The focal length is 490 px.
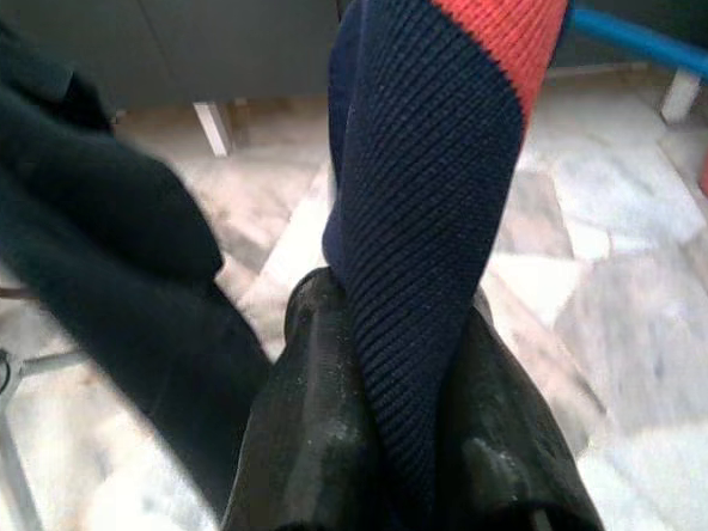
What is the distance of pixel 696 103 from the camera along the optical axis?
1.146m

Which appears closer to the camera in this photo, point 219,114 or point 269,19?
point 269,19

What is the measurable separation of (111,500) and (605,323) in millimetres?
860

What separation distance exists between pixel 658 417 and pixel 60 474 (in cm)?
94.6

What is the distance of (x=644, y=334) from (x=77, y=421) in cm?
98.5

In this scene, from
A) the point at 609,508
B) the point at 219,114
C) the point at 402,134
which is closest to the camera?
the point at 402,134

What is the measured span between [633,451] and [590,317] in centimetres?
22.8

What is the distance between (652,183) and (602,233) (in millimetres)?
187

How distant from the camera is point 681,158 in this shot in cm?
104.2

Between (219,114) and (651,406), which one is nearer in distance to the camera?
(651,406)

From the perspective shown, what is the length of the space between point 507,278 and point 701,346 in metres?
0.324

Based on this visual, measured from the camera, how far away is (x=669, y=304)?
840 millimetres

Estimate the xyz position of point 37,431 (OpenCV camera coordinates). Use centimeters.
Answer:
(-55.1, 28.9, 83.1)

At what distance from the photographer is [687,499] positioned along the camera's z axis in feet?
2.167

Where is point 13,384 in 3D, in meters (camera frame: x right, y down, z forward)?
(-0.430, 0.150, 0.602)

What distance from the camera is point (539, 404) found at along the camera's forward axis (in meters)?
0.061

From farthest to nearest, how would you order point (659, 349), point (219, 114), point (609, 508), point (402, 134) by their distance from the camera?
point (219, 114) > point (659, 349) > point (609, 508) > point (402, 134)

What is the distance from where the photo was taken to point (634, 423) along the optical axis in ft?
2.387

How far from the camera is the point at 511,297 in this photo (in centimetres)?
88.8

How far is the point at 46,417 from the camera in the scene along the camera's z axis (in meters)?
0.844

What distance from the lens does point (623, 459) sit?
2.294 ft

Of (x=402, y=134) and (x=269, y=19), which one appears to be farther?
(x=269, y=19)

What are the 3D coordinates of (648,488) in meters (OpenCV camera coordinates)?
(0.410, 0.310, 0.672)
